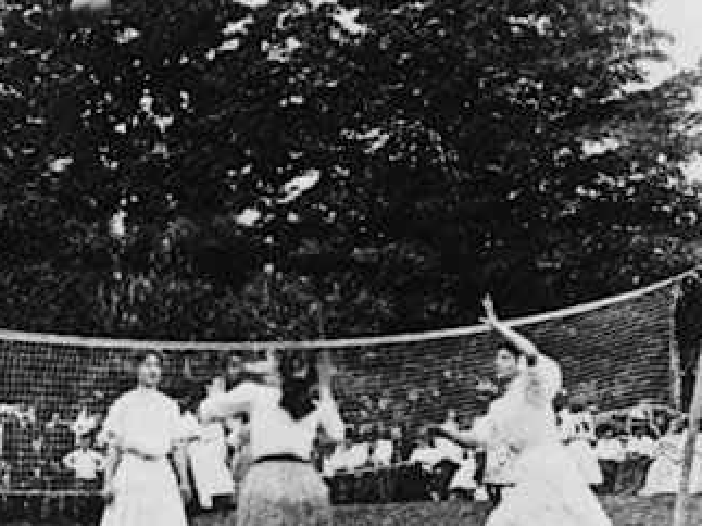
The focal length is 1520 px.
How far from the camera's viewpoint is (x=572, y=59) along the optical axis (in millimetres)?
24951

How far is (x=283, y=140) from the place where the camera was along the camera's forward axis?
2491 centimetres

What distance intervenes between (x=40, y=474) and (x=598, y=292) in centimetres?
985

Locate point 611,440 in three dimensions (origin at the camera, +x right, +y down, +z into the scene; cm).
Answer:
(441, 300, 2566)

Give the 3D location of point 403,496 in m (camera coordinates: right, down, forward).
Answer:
(0.83, 3.71, 24.08)

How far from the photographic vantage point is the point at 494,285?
2470 cm

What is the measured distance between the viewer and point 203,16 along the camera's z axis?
84.5ft

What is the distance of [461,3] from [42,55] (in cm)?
724

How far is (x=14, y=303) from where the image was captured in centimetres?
2482

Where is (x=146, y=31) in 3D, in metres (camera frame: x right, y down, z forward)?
(-3.44, -3.90, 25.84)

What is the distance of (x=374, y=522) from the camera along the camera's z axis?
1930 centimetres

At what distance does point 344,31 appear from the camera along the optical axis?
24.7 meters

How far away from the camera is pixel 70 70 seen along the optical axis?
85.5 feet

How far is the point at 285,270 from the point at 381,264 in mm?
1634

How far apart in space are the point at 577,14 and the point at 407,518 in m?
9.78

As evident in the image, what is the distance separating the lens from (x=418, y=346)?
2359 cm

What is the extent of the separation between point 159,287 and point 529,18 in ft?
24.3

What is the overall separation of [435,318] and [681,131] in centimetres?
592
